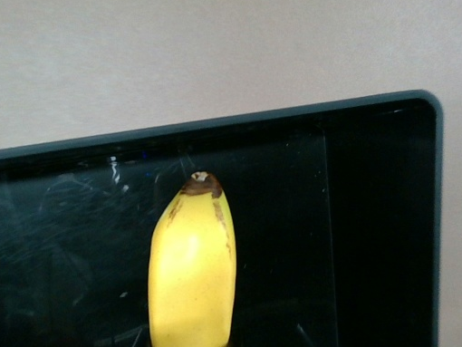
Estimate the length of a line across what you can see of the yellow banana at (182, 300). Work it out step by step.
True size ~ 3.5 cm
Opposite edges: (148, 300), (234, 300)
Apparent size = 234 - 148 = 86 px
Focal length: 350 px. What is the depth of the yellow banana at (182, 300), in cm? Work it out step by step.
Depth = focal length * true size / apparent size = 350 * 3.5 / 86 = 14.2 cm
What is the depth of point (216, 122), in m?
0.134
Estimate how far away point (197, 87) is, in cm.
23.8
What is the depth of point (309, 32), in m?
0.243
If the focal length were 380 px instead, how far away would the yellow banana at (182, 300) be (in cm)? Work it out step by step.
Depth = focal length * true size / apparent size = 380 * 3.5 / 86 = 15.5 cm
